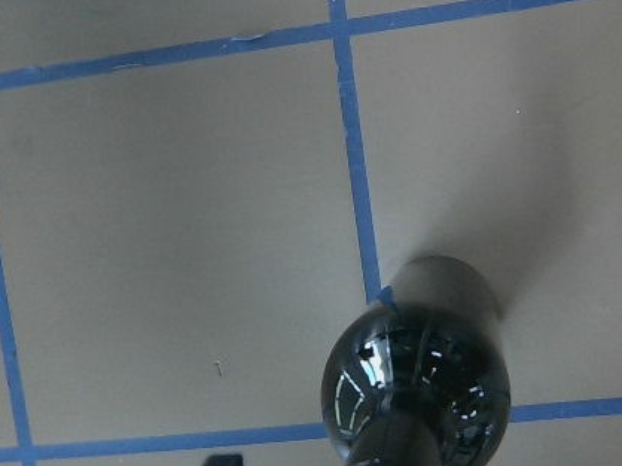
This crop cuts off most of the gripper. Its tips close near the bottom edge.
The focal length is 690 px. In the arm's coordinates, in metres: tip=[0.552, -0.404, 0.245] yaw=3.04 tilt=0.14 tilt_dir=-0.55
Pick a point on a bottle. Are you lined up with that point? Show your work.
Bottle: pixel (418, 374)
Going straight down, the gripper lands at: (464, 370)
Gap right in the image ≈ -0.015 m
Gap up in the image ≈ 0.000 m
Image right, in the arm's axes = (cos(yaw), sin(yaw)) = (cos(3.04), sin(3.04)) = (-0.995, 0.101)
Image up, in the arm's axes = (-sin(yaw), cos(yaw)) = (-0.101, -0.995)
Move = gap right * image right + gap up * image up = -0.015 * (-0.995, 0.101) + 0.000 * (-0.101, -0.995) = (0.015, -0.002) m
Goal = tip + move = (0.552, -0.404) + (0.015, -0.002) = (0.567, -0.406) m
Length of the move = sqrt(0.015^2 + (-0.002)^2) = 0.015 m
Lined up (within 0.02 m)? 0.015 < 0.02, so yes
